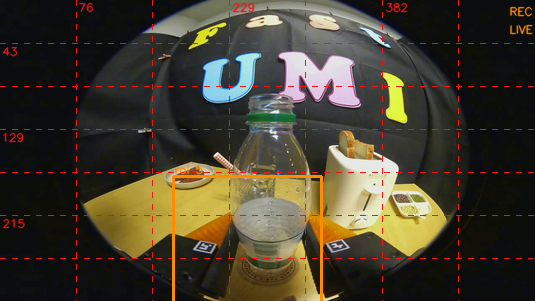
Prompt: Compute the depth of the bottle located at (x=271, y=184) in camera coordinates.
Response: Estimated at 8.3 centimeters.

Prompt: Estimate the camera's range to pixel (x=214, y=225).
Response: That's 10.1 centimeters.

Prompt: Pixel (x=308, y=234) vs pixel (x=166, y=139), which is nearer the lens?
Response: That's pixel (x=308, y=234).

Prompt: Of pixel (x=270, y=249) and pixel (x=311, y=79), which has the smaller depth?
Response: Pixel (x=270, y=249) is closest.

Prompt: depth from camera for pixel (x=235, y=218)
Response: It's about 9.3 centimeters away.

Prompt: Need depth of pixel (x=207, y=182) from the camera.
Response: It's about 41.5 centimeters away.

